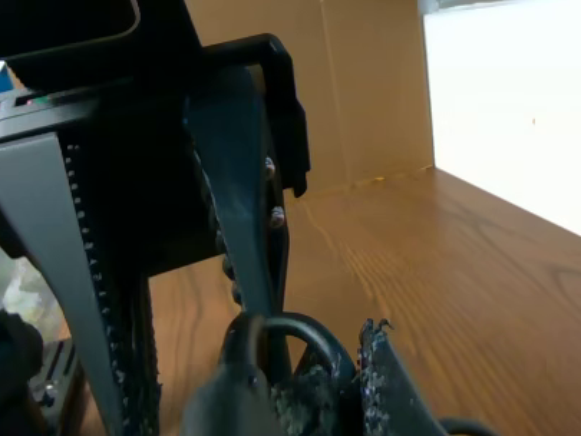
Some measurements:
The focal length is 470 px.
Operator: Which is nearer in depth, point <126, 20> or point <548, 245>?
Robot: point <126, 20>
Operator: Tell me the distance between point <126, 20> and point <115, 86>. (Unit: centimeters) Round it.
Robot: 3 cm
Operator: please estimate depth for point <487, 102>
(Unit: centimeters) Round it.
Robot: 84 cm
Operator: I want the depth gap: how far behind point <115, 86> is point <563, 251>, in centimeters? Round it.
Robot: 51 cm
Operator: I need to know which is nearer the camera, point <3, 300> or point <360, 288>.
Robot: point <360, 288>
